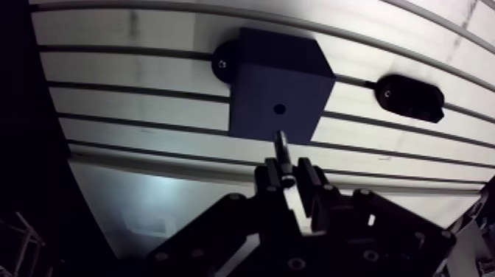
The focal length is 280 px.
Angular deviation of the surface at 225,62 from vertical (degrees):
63
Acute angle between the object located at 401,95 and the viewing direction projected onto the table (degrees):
89
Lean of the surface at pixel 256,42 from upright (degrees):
0
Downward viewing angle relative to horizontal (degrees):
46
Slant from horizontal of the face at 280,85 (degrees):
0
